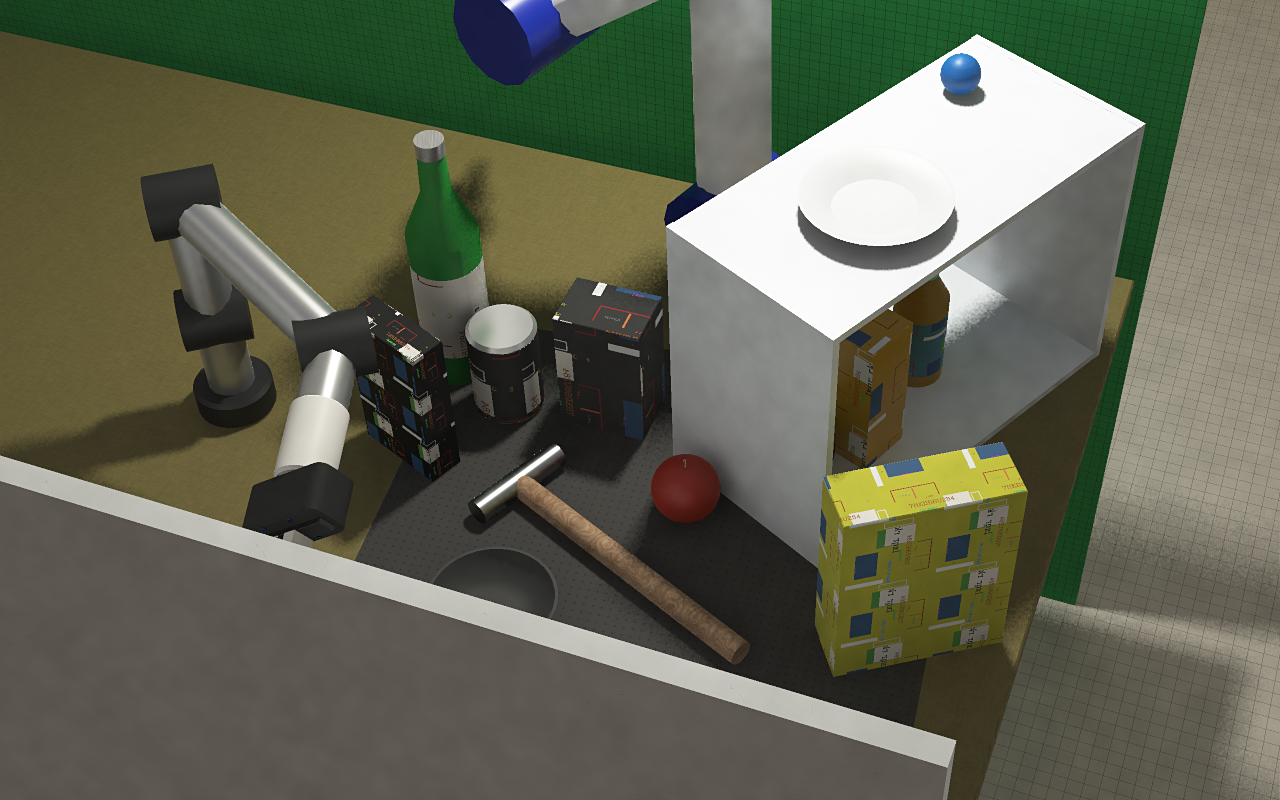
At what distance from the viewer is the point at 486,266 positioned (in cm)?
210.4

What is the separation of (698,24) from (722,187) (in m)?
0.193

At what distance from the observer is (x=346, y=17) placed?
7.455ft

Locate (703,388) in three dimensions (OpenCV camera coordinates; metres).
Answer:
(0.061, -0.011, 1.767)

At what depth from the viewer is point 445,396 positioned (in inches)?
71.49

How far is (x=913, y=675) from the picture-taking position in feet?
5.525

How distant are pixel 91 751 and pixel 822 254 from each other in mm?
754

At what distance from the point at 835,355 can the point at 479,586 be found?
0.436 meters

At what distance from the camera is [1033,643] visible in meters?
2.474

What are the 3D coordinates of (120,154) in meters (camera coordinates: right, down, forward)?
(-0.646, -0.305, 2.276)

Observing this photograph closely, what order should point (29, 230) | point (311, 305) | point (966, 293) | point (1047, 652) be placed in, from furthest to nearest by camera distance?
point (1047, 652)
point (29, 230)
point (966, 293)
point (311, 305)

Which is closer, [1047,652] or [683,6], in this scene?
[683,6]

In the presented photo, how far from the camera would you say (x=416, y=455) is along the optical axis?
1864 mm

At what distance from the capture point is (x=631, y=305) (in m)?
1.832

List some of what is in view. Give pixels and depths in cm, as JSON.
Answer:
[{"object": "hammer", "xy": [603, 548], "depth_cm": 177.2}]

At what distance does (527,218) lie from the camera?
2.162 m

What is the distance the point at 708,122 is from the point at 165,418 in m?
0.656

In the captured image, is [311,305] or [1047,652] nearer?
[311,305]
